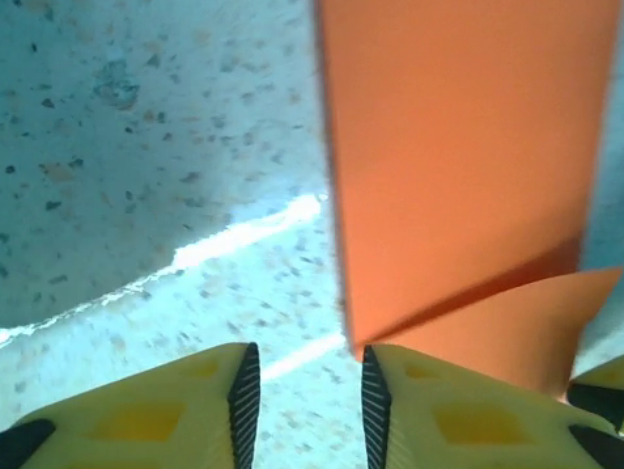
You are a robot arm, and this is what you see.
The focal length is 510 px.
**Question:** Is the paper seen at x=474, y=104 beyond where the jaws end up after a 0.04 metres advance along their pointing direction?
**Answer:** Yes

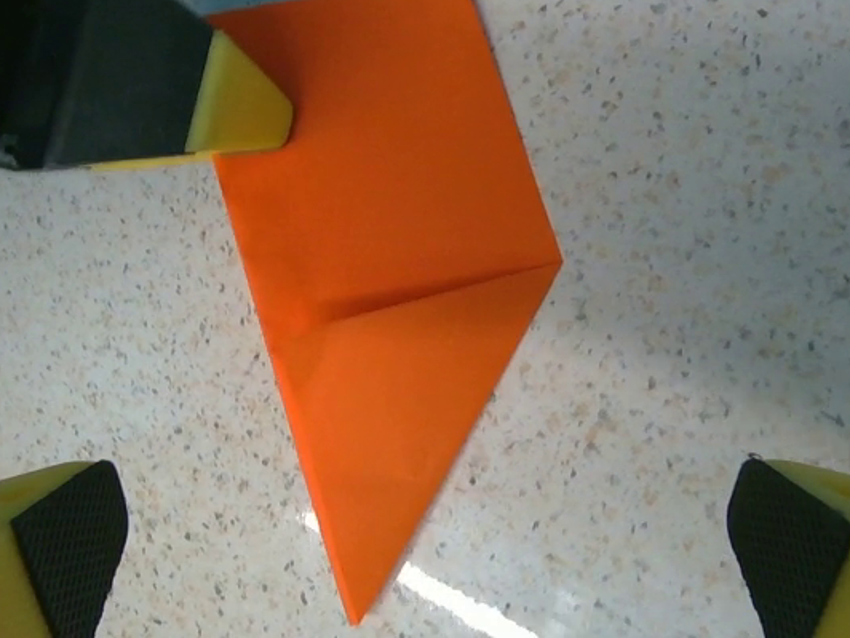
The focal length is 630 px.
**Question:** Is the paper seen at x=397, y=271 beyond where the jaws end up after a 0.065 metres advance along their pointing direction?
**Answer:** Yes

